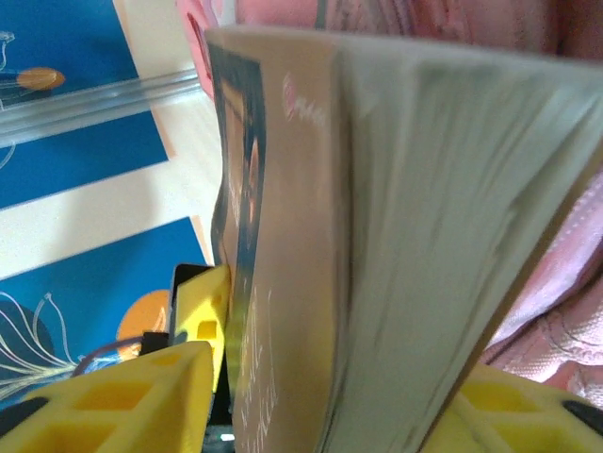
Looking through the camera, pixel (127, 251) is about 64 cm away.
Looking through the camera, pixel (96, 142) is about 64 cm away.
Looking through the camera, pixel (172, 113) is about 68 cm away.
